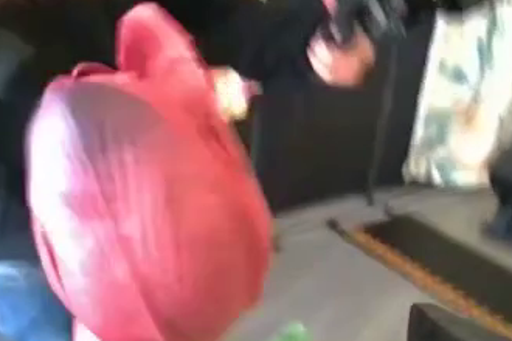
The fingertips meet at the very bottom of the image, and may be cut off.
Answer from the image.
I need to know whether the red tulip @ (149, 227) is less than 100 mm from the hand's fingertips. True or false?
True.

